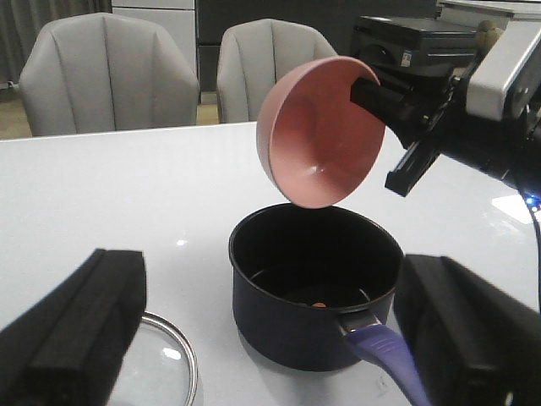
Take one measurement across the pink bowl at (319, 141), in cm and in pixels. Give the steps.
Actual span ≈ 12.8 cm
Opposite edges: (310, 61), (330, 205)
Span in pixels = sqrt((330 - 310)^2 + (205 - 61)^2) = 145 px
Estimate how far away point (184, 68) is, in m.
1.272
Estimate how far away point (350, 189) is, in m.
0.388
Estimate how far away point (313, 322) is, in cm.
33.7
